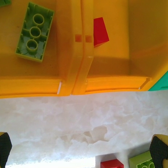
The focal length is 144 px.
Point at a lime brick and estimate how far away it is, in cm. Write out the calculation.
Pixel: (34, 32)
Edges: (22, 29), (48, 35)
Size in pixels = sqrt((48 - 22)^2 + (35 - 29)^2) = 27 px
Actual size: about 3.1 cm
Distance = focal length * actual size / size in pixels = 144 * 3.1 / 27 = 16.5 cm
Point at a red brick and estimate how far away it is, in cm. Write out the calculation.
Pixel: (112, 167)
Edges: (100, 166), (123, 166)
Size in pixels = 123 - 100 = 23 px
Actual size: about 3.6 cm
Distance = focal length * actual size / size in pixels = 144 * 3.6 / 23 = 22.5 cm
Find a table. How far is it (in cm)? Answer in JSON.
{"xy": [74, 123], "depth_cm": 21.4}
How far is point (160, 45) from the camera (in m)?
0.19
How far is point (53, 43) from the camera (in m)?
0.20
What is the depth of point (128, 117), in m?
0.24
